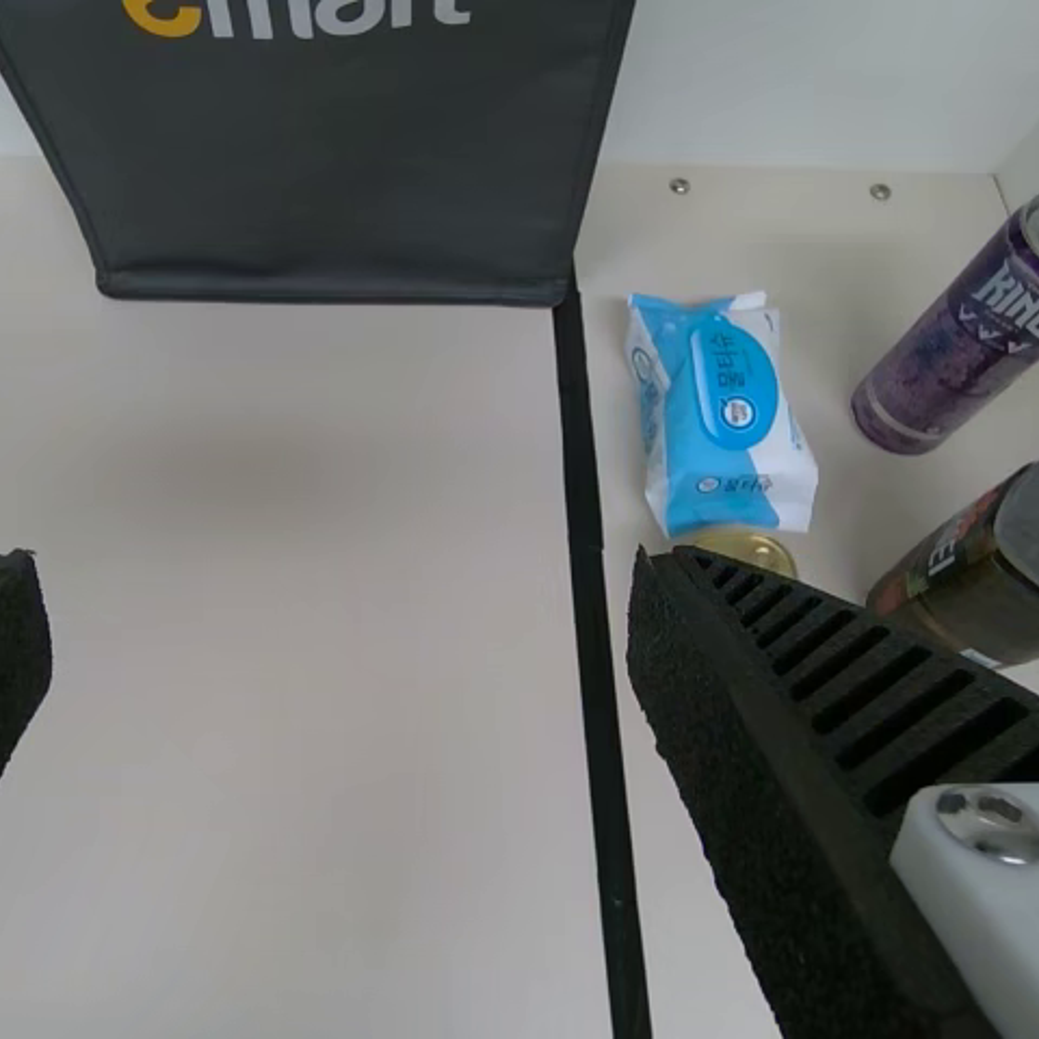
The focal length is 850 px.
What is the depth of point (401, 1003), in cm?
37.9
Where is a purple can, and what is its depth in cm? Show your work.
Position in the image: (1020, 293)
Endpoints: (948, 288), (1031, 365)
Apparent span = √((1031 − 948)² + (365 − 288)²) = 113 px
Physical span ≈ 5.3 cm
Distance = focal length × physical span ÷ apparent span = 850 × 5.3 ÷ 113 = 39.9 cm
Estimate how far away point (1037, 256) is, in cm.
36.8
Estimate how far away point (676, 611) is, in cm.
9.8
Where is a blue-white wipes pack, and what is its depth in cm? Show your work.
Position in the image: (732, 464)
Endpoints: (707, 304), (738, 525)
Apparent span = √((738 − 707)² + (525 − 304)²) = 223 px
Physical span ≈ 12.8 cm
Distance = focal length × physical span ÷ apparent span = 850 × 12.8 ÷ 223 = 48.8 cm
